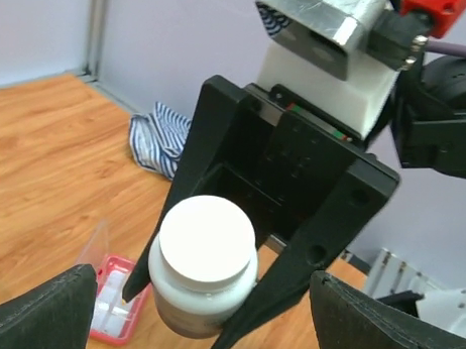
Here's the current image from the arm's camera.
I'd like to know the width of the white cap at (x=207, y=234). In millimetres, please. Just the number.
38
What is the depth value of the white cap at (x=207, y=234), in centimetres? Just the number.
15.9
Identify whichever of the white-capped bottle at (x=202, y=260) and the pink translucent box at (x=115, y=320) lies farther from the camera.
pink translucent box
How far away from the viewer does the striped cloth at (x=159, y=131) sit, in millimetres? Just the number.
705
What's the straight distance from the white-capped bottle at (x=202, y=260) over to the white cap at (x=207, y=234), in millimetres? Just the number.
12
